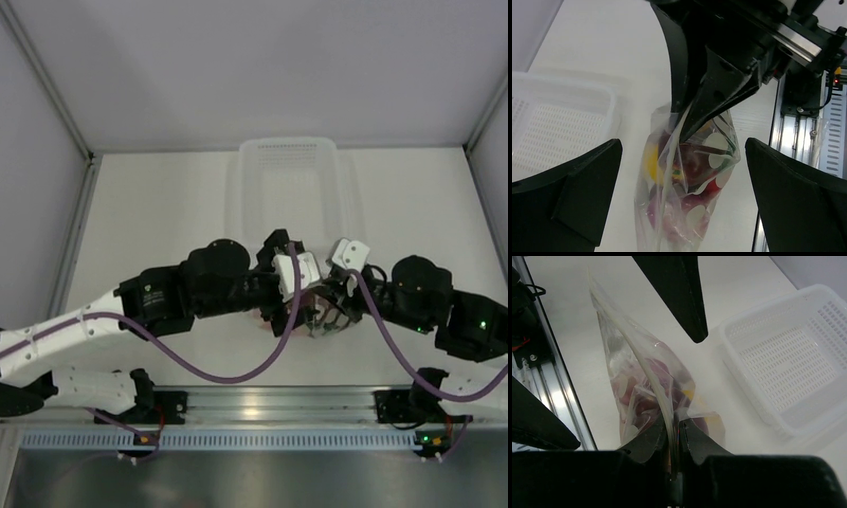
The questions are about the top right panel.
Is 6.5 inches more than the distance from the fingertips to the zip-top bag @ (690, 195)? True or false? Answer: True
